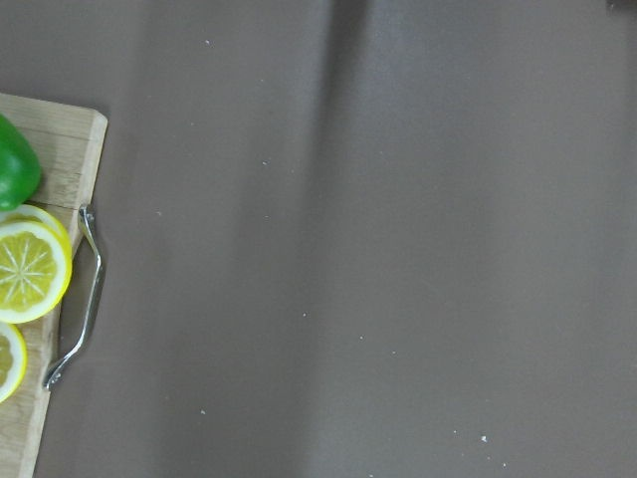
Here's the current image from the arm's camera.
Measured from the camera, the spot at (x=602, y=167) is 30.1 cm away.
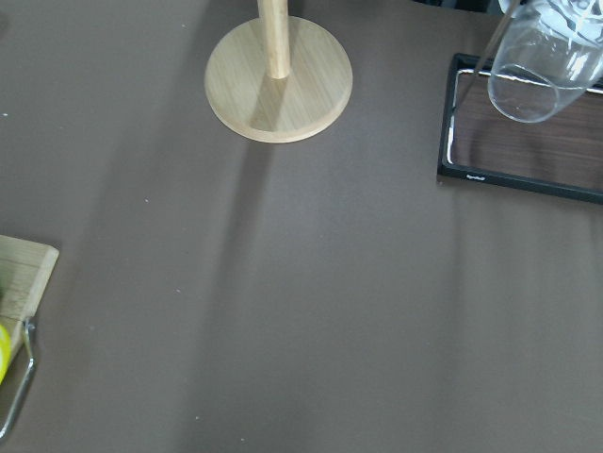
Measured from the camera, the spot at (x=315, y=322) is 36.1 cm away.
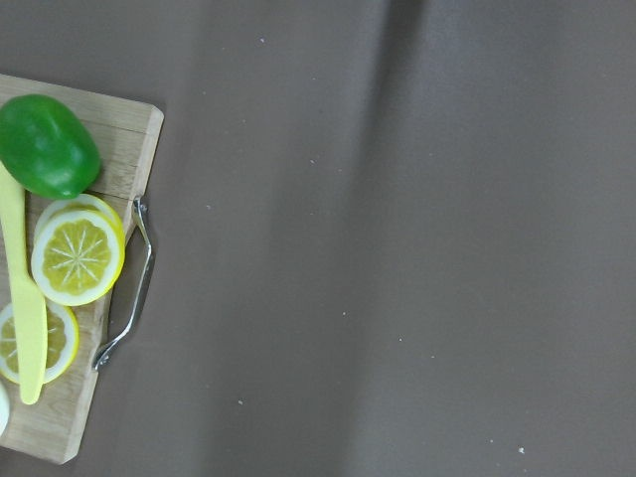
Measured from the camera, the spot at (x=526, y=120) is 29.4 cm away.
